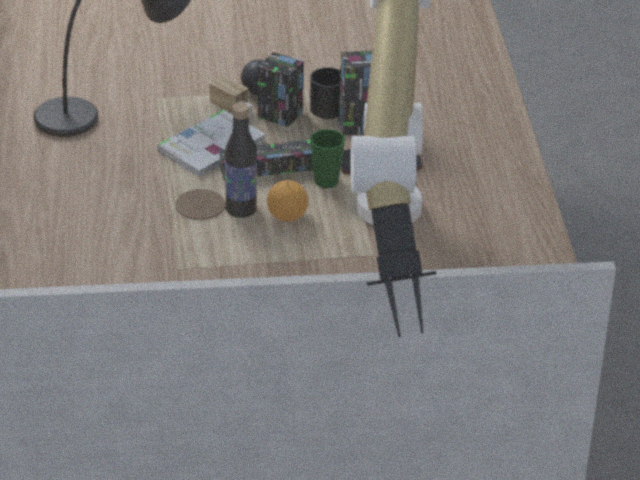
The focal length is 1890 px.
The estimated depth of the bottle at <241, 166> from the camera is 11.5 ft.
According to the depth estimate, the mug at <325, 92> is 12.5 ft from the camera.
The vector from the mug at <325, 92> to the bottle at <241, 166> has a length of 1.2 ft.
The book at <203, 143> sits 12.2 ft from the camera.
